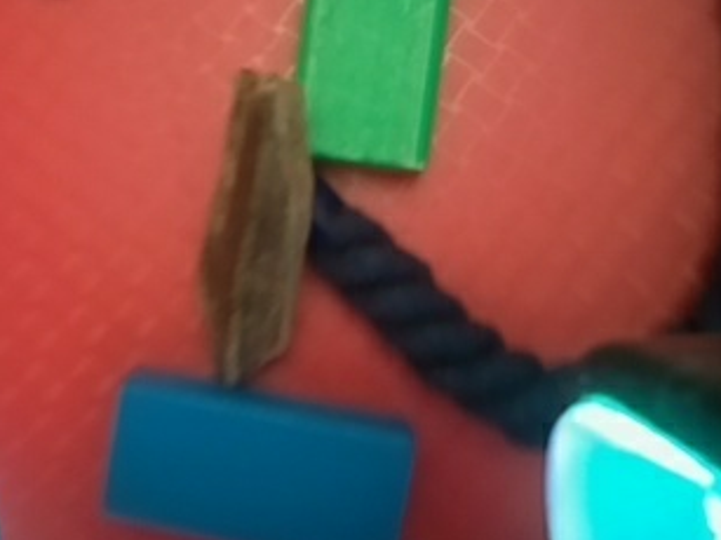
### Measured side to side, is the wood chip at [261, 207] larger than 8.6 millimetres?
Yes.

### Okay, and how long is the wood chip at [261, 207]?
Roughly 64 millimetres.

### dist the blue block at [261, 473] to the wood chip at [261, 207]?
That's roughly 54 millimetres.

